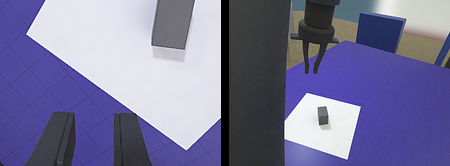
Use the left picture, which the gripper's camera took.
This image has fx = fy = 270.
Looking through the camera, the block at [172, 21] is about 26.5 centimeters away.
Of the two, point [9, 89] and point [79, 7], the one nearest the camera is point [79, 7].
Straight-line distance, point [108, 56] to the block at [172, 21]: 9.6 centimeters.
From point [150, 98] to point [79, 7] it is 14.1 centimeters.
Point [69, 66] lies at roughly 34.6 centimeters from the camera.
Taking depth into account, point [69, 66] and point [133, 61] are 8.2 centimeters apart.
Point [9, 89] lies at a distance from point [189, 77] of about 23.6 centimeters.
